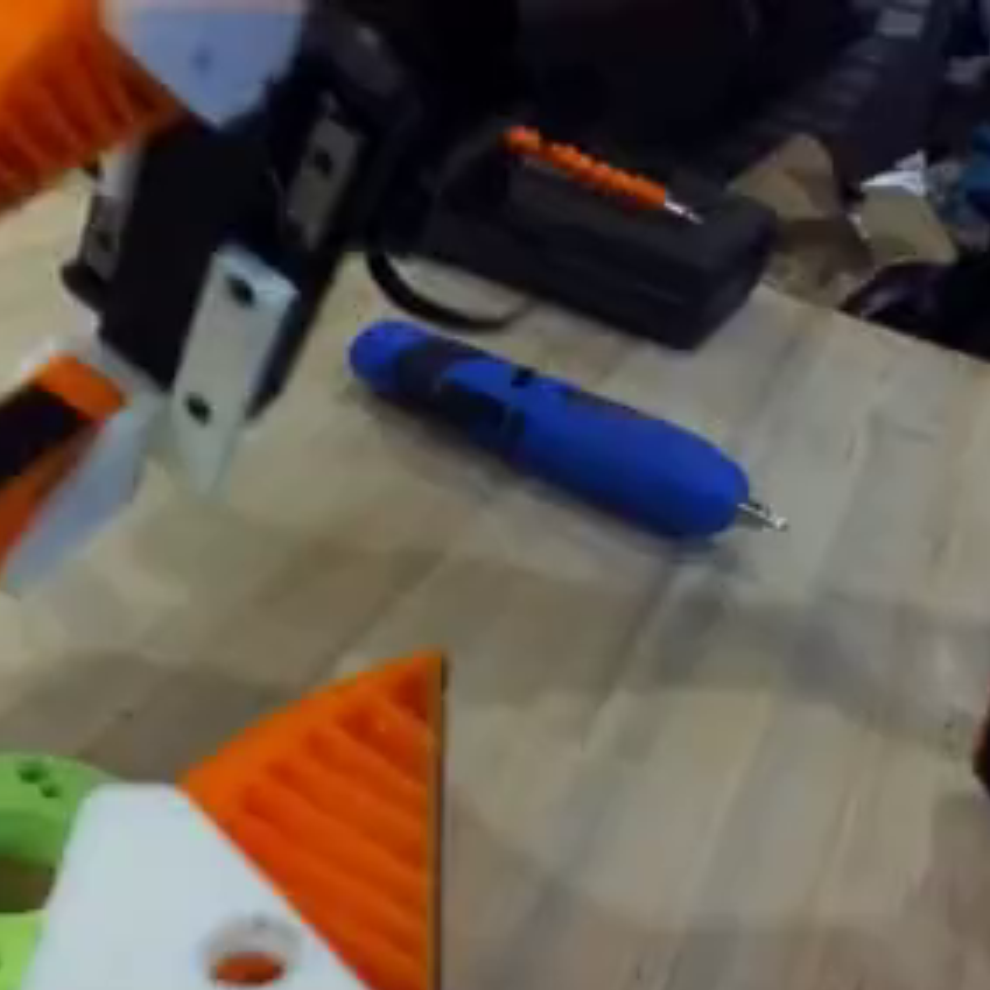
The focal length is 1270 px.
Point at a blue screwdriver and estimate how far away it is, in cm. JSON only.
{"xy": [596, 449], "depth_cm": 57.6}
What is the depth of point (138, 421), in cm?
31.8
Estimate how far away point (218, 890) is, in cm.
12.3
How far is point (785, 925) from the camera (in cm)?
39.9
